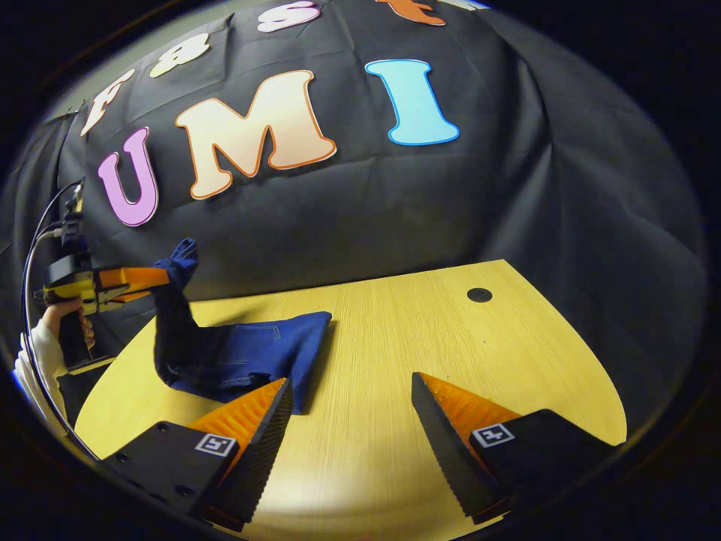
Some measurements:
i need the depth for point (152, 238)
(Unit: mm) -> 513 mm, roughly.
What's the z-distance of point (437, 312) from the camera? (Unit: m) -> Looks like 0.466 m.
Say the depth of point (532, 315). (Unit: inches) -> Close to 15.3 in.
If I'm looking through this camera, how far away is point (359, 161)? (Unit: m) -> About 0.470 m from the camera.
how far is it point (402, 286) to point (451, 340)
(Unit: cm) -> That's roughly 22.0 cm.
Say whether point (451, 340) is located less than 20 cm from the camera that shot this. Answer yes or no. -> No
